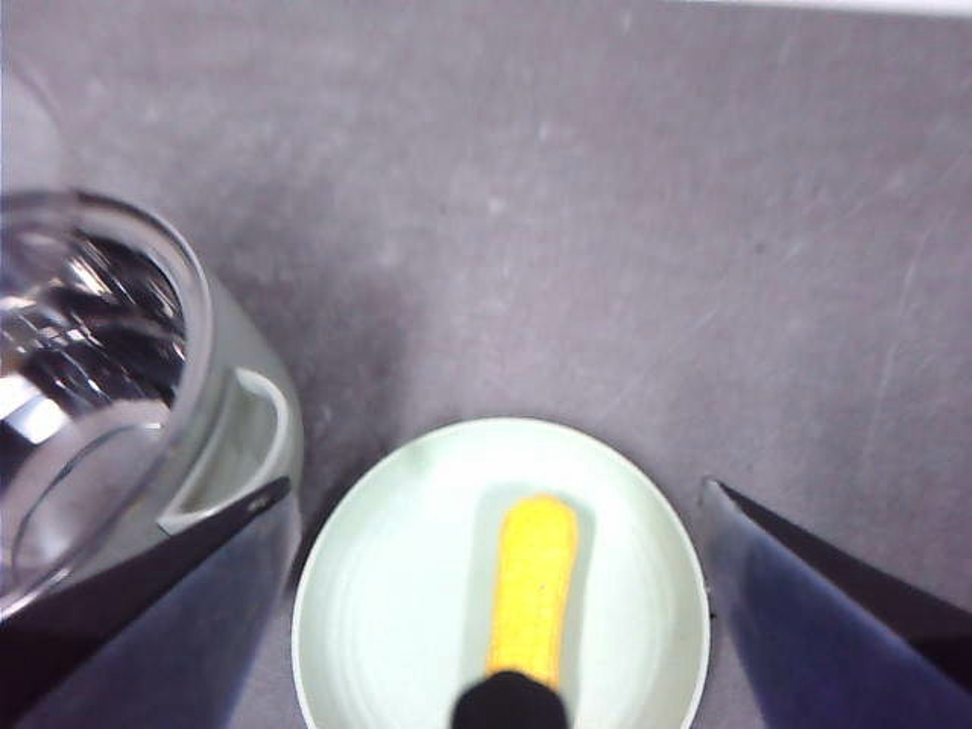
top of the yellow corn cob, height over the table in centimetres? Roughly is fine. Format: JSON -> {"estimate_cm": 4}
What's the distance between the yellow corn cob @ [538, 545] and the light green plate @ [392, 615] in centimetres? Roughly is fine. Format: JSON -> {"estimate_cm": 9}
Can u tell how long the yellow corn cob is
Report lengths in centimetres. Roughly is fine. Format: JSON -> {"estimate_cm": 8}
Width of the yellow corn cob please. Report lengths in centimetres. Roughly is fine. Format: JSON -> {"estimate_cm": 3}
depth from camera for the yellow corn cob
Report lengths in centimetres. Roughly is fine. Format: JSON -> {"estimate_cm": 33}
